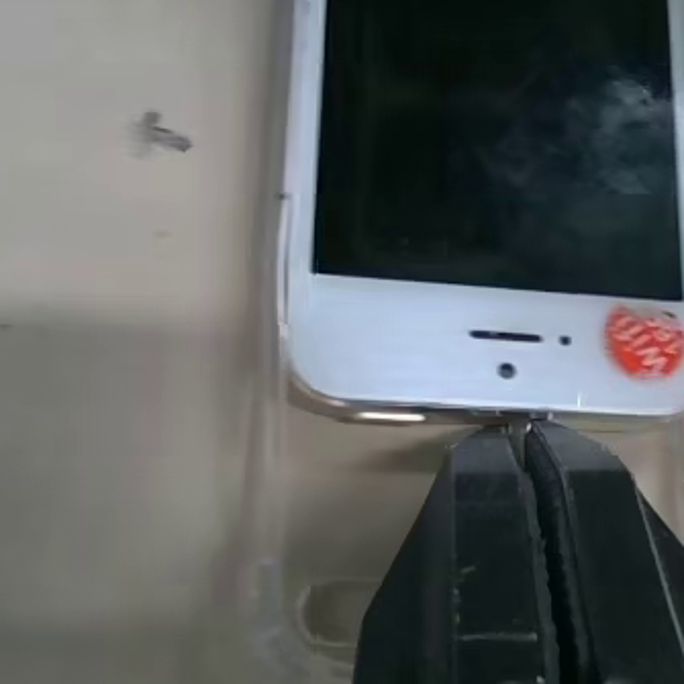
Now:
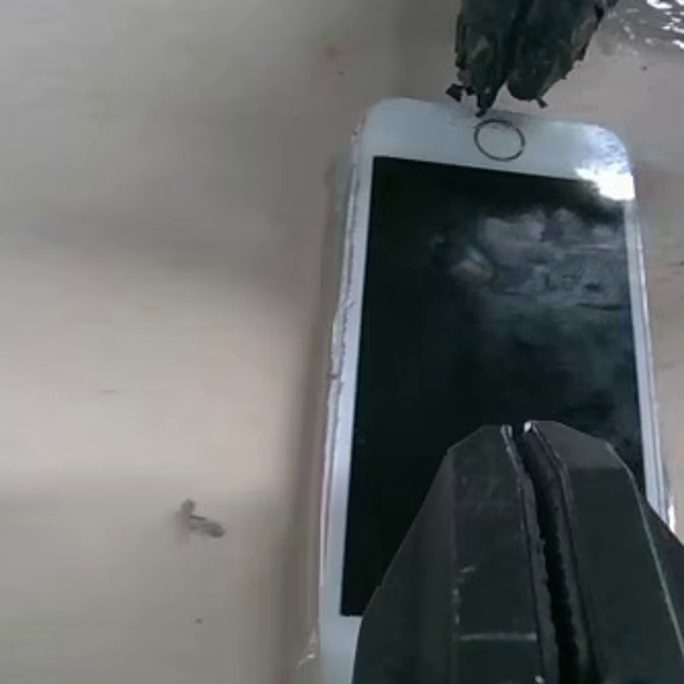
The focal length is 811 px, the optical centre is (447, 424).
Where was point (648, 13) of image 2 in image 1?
out of view
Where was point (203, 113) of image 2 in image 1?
out of view
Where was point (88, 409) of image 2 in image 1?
[34, 6]
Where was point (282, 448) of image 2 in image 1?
[262, 64]
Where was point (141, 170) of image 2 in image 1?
out of view
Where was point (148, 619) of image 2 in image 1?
[103, 228]
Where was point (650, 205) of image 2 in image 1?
out of view
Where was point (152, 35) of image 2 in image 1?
out of view
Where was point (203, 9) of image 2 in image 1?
out of view
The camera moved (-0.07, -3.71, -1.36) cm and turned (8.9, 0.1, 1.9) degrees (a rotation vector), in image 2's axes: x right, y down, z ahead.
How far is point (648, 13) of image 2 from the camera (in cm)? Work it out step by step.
Match in image 1: out of view, so can't triangulate
Depth ≈ 21.2 cm
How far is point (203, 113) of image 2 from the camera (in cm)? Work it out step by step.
Match in image 1: out of view, so can't triangulate
Depth ≈ 17.0 cm
